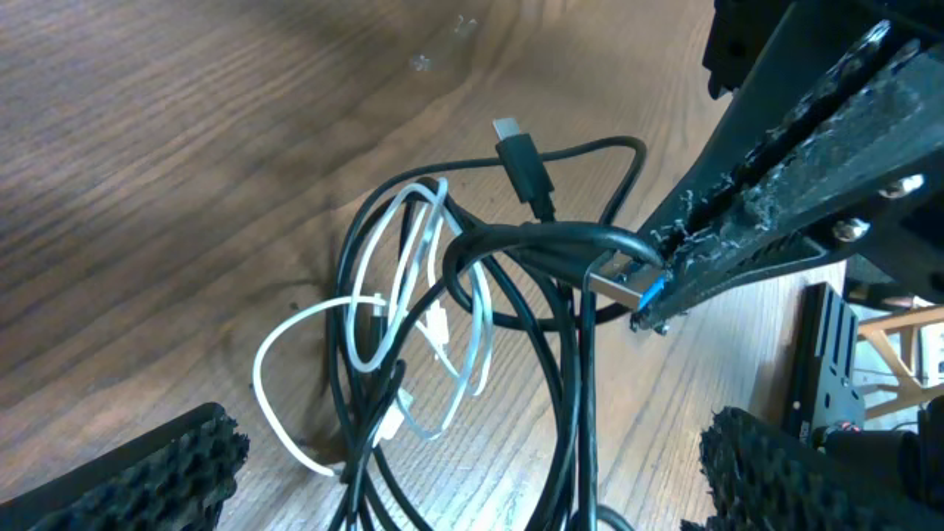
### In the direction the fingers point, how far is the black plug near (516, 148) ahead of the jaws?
Approx. 73 mm

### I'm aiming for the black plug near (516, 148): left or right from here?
Right

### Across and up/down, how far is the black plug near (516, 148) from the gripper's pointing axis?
13 mm right, then 41 mm up

